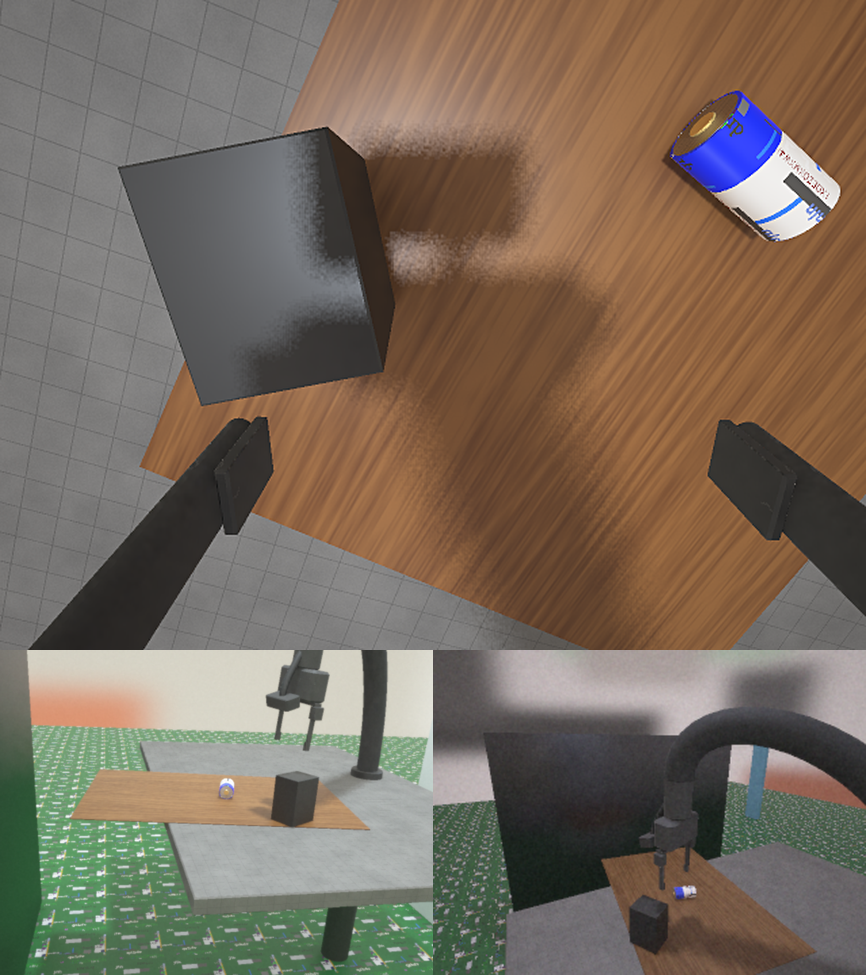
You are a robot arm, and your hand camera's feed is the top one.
Query: The box near (267,261) and point (492,75): distance? No need to be exact.
Result: 5 inches
Query: camera to the battery near (756,168) distance pls
No need to be exact.
Result: It's 7 inches away.
Query: Tell me if the box near (267,261) is beyond 2.7 inches from the camera. Return a boolean.
Result: true
Query: Guess how far point (381,122) is from the lens. No need to be exact.
Result: Maybe 8 inches.
Query: Which has the lower depth value, point (343,185) or point (704,71)?
Result: That would be point (343,185).
